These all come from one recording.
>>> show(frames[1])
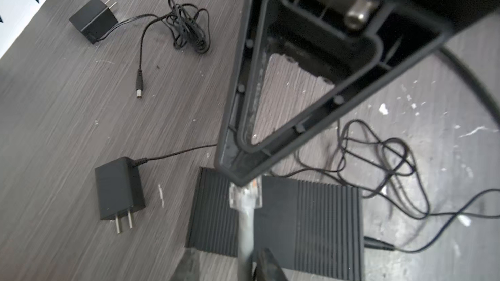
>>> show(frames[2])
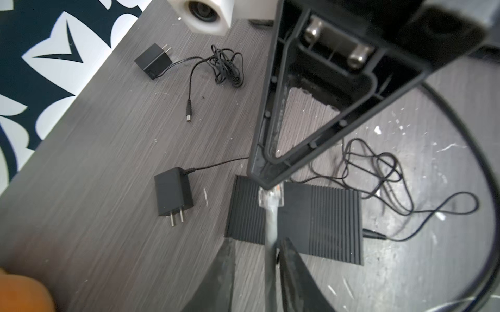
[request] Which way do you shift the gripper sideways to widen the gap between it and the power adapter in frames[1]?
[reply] right
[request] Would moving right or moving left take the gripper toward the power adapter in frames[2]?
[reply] left
